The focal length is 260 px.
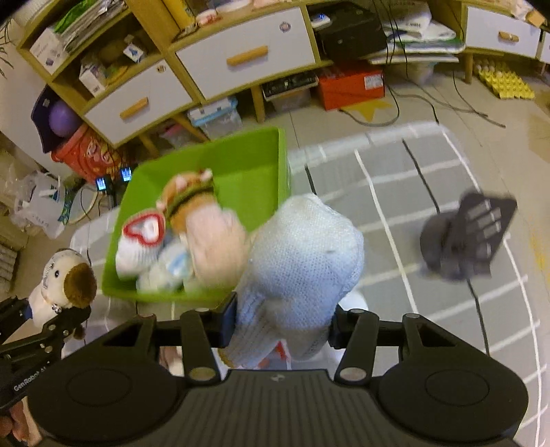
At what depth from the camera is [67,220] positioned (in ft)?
3.601

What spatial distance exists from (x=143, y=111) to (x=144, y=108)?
0.037ft

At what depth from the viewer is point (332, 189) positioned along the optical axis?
12.25 inches

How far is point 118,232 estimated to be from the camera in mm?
320

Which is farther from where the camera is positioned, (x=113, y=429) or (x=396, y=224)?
(x=396, y=224)

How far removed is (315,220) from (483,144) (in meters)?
0.866

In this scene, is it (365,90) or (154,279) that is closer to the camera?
(154,279)

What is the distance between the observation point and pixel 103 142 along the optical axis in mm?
863

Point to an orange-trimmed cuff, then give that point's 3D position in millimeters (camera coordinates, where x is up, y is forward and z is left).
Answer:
(303,265), at (-11, 101, -10)

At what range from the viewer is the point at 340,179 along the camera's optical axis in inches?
12.32

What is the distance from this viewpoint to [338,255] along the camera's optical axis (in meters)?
0.100

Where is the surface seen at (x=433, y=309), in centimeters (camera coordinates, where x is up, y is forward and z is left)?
(-7.3, 22.1, -16.2)

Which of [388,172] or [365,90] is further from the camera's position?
[365,90]

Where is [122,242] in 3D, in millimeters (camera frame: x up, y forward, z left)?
(-5, 281, 195)

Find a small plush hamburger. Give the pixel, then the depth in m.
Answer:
[191,199], 0.292 m

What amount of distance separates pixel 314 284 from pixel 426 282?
19.7 centimetres

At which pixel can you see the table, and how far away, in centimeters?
(413, 193), 27.6 centimeters

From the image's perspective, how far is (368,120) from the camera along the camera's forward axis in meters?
0.747

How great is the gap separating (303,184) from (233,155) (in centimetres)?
10.5

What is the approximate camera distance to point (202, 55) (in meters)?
0.568

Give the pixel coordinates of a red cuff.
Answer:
(141, 241)

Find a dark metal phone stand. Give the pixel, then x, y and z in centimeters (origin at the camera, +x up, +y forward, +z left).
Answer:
(468, 237), at (0.1, 17.7, -16.5)
